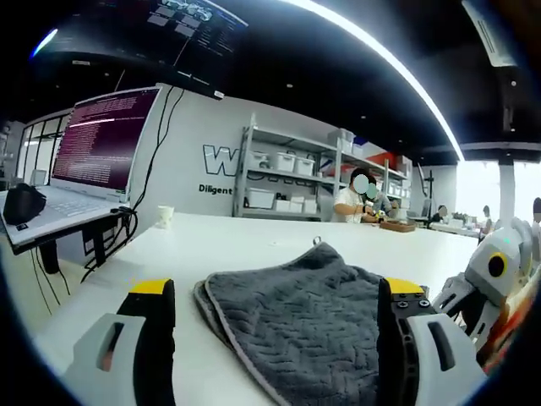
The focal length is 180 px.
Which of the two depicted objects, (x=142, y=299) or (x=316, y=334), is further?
(x=316, y=334)

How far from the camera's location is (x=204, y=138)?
2.544 meters

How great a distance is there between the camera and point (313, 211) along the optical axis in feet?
9.674

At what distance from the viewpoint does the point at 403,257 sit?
51.0cm

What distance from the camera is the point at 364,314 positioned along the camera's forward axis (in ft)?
0.700

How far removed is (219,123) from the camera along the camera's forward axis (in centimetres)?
262.7

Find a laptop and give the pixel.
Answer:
(90, 161)

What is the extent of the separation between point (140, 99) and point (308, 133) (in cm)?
337.5

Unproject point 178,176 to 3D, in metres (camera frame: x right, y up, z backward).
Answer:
(-1.438, 0.399, -2.418)

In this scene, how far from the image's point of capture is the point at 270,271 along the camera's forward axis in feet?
1.190

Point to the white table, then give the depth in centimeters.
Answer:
[228, 240], 59.9 centimeters

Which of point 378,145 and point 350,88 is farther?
point 378,145

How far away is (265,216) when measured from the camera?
2.925m

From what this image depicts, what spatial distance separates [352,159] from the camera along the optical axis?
3152mm

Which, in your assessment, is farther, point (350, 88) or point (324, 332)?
point (350, 88)

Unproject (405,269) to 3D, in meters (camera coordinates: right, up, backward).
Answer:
(0.390, -0.197, -0.398)

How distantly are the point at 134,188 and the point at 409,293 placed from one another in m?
2.877

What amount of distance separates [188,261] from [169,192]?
244.6 centimetres

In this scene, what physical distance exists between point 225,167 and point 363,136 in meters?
3.366
